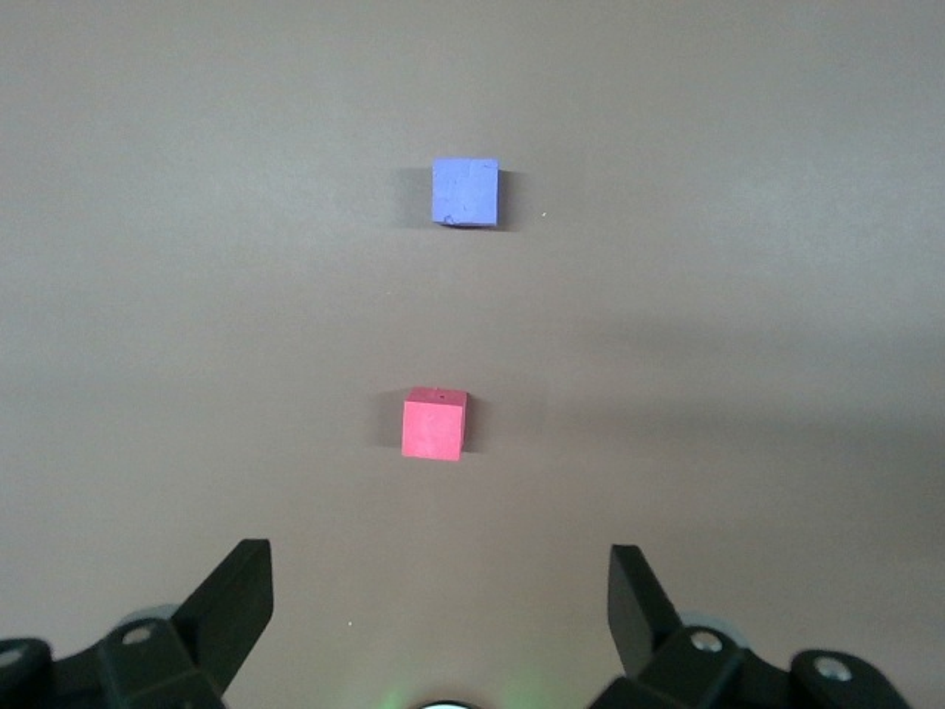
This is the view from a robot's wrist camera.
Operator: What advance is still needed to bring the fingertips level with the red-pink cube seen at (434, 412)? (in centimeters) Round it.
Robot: 42
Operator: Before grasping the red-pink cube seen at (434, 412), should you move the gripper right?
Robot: No.
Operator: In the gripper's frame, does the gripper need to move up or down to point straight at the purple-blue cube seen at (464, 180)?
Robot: up
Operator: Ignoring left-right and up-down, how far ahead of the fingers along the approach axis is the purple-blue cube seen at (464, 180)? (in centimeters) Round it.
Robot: 39
